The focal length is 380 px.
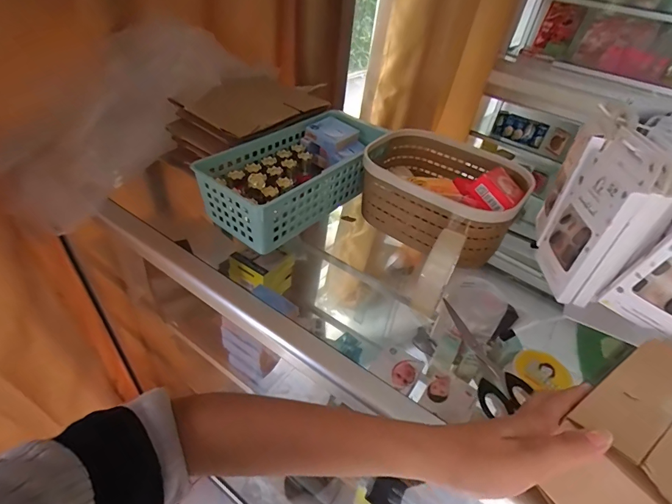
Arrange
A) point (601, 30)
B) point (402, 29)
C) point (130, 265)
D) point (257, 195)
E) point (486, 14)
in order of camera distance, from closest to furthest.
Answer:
point (257, 195) → point (130, 265) → point (402, 29) → point (486, 14) → point (601, 30)

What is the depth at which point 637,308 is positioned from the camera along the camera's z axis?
1.054ft

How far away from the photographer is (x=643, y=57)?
136.8cm

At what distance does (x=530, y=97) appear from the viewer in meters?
1.570

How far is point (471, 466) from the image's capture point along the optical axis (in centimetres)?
23.4

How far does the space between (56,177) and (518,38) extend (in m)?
1.812

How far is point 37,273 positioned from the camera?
644 millimetres

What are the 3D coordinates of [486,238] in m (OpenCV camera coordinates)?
(0.183, -0.016, 0.457)

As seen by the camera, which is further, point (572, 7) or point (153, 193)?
point (572, 7)

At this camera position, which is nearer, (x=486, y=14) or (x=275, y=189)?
(x=275, y=189)

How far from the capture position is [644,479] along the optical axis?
0.221 meters

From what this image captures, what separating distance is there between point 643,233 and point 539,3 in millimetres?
1734

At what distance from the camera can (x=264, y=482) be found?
1.031 meters

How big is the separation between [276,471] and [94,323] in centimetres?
61.8

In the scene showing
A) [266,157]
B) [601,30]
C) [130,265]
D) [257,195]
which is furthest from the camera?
[601,30]

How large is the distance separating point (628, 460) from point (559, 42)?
6.091 feet

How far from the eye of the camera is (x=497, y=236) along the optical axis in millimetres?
458

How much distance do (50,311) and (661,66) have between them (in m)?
1.997

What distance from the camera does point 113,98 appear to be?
0.553 meters

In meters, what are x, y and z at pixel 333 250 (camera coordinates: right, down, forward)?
(-0.011, -0.006, 1.543)

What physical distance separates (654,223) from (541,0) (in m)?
1.728

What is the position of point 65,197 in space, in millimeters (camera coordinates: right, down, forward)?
(-421, -85, 584)

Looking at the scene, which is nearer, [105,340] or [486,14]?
[105,340]
